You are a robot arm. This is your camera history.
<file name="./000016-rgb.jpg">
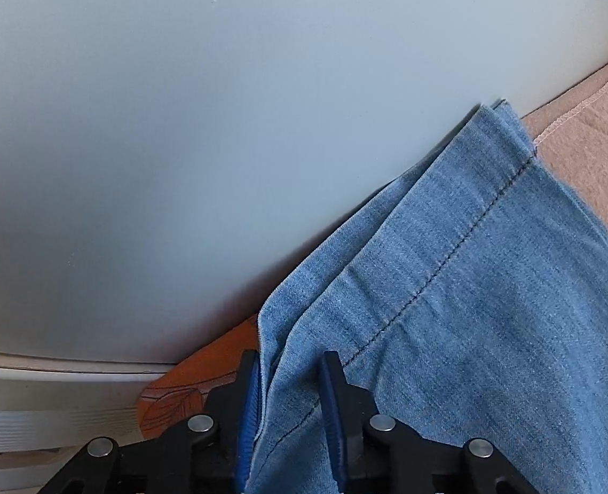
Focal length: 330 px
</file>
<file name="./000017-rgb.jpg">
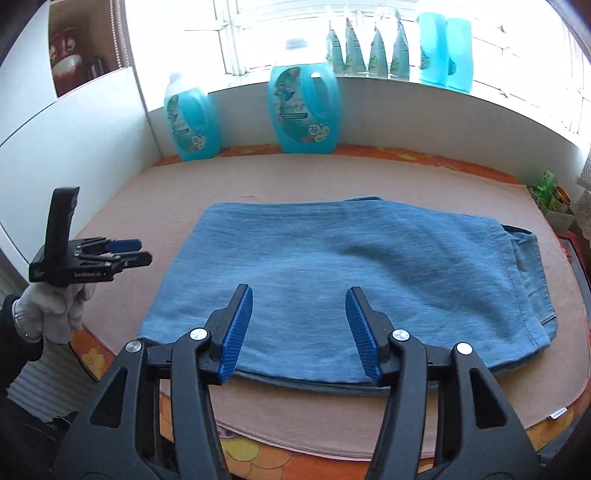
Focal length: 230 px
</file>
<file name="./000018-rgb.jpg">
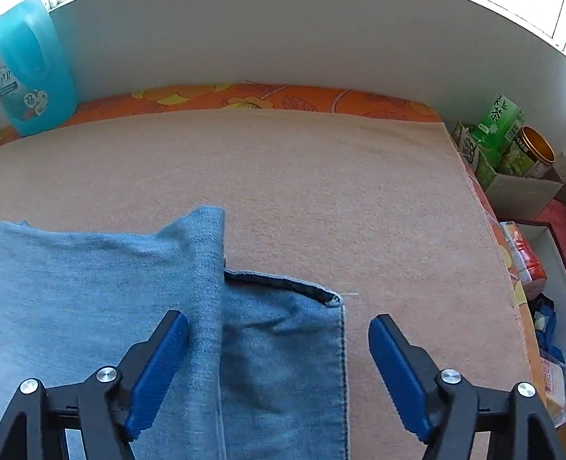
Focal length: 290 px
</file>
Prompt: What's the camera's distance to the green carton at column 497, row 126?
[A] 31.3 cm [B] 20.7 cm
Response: [A]

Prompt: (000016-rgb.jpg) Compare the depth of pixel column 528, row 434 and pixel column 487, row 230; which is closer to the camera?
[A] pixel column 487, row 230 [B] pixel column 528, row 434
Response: [B]

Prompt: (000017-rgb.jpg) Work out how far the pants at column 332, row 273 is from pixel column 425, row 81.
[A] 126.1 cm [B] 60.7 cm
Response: [B]

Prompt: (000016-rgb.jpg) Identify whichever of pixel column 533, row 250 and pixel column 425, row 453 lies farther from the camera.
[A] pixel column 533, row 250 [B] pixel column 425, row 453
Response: [A]

